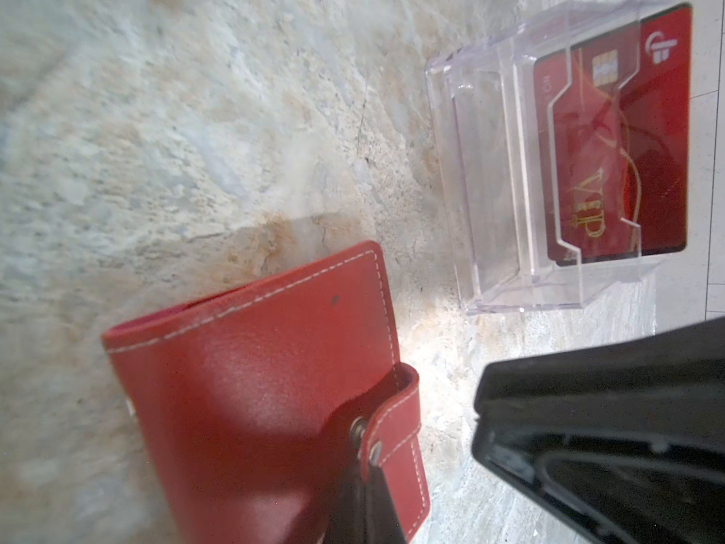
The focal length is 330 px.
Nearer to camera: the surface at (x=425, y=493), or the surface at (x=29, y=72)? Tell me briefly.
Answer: Should be the surface at (x=29, y=72).
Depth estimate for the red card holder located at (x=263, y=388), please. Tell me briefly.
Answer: Depth: 3 inches.
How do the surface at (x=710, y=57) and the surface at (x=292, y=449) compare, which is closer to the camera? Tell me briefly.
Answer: Looks like the surface at (x=292, y=449).
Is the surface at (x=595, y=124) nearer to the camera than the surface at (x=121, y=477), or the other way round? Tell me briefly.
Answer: Closer: the surface at (x=121, y=477)
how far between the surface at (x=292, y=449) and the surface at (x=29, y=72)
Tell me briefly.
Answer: 4 inches or so.
